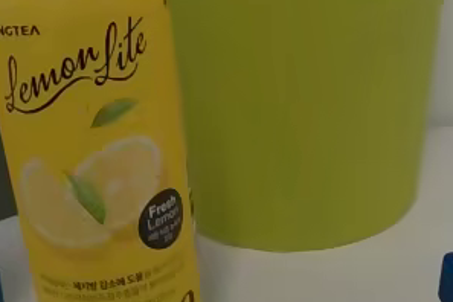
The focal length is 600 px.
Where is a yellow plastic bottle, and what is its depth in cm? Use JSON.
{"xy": [78, 49], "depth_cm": 17.6}
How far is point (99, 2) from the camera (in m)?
0.174
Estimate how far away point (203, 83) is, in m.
0.292
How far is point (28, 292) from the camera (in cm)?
30.5
